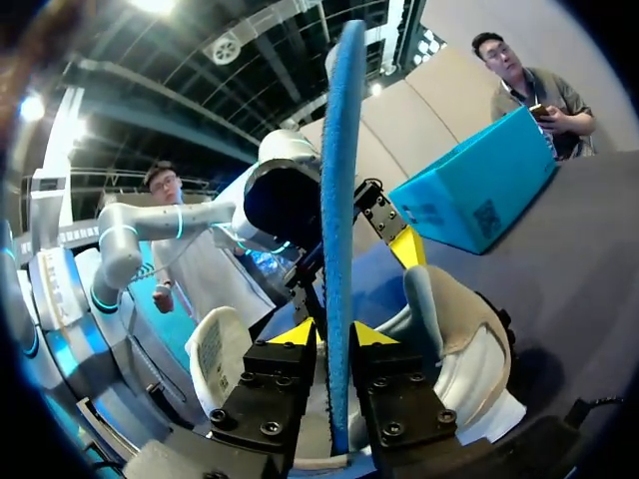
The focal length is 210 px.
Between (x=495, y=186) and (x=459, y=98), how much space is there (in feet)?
7.91

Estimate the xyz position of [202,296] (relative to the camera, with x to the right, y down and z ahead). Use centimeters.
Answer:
(-56.9, 22.3, 76.3)

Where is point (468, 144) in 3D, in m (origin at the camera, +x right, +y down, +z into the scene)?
(0.392, -0.294, 0.467)

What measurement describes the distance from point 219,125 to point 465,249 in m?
5.82

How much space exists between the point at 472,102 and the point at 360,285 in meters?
2.50

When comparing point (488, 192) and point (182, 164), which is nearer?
point (488, 192)

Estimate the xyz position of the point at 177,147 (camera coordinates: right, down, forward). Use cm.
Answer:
(-379.9, -238.9, 364.0)

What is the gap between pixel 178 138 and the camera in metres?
3.43

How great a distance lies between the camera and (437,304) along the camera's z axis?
0.08 metres

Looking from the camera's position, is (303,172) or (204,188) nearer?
(303,172)

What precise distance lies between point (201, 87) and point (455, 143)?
188.18 inches

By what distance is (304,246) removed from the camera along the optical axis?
219 millimetres

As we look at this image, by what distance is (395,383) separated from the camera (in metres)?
0.06

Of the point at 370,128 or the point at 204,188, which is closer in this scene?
the point at 370,128

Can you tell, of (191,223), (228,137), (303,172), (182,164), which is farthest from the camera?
(228,137)

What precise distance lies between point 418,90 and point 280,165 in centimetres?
259.7

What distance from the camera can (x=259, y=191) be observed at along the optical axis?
0.17 metres

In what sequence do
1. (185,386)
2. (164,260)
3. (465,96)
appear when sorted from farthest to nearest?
(465,96)
(185,386)
(164,260)

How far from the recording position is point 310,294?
19.6cm

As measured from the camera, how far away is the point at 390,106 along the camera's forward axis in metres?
1.90

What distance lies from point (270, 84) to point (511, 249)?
560.3cm

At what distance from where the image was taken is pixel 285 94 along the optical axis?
4.38 meters

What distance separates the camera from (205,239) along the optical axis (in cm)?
80.0
